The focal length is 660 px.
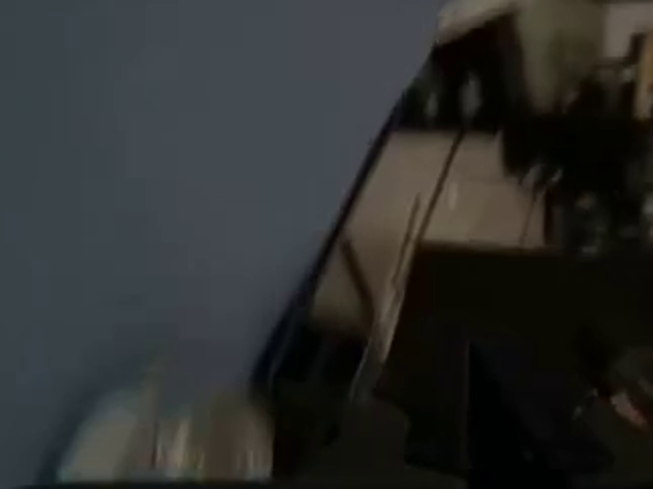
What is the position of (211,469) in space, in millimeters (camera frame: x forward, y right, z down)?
(245, -41, 81)

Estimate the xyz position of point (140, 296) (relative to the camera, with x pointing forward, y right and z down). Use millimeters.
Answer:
(255, -68, 19)

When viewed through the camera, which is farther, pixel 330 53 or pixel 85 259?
pixel 330 53

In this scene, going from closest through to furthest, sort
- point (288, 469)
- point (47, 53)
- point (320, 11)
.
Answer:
point (47, 53)
point (288, 469)
point (320, 11)

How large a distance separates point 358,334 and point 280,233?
0.064 meters

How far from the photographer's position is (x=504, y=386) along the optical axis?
74 millimetres

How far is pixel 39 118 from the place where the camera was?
211 millimetres

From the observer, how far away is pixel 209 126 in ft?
0.917

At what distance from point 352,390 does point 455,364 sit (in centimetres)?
23.1

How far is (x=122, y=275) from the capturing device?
0.246 m

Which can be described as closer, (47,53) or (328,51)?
(47,53)

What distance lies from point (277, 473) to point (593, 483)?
0.266 metres

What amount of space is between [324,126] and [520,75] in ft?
1.289

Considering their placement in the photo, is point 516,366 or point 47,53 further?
point 47,53

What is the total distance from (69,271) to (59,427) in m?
0.052

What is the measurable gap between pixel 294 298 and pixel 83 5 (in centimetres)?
18.0

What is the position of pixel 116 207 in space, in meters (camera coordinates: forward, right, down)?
(0.240, -0.073, -0.013)

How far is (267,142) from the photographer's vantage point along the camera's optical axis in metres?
0.317

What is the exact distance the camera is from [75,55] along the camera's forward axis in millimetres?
220

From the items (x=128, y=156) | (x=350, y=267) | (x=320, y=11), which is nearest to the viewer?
(x=128, y=156)

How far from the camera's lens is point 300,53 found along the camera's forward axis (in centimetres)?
33.5

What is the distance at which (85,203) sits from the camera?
0.751 ft

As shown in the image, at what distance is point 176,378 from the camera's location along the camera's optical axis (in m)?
0.276
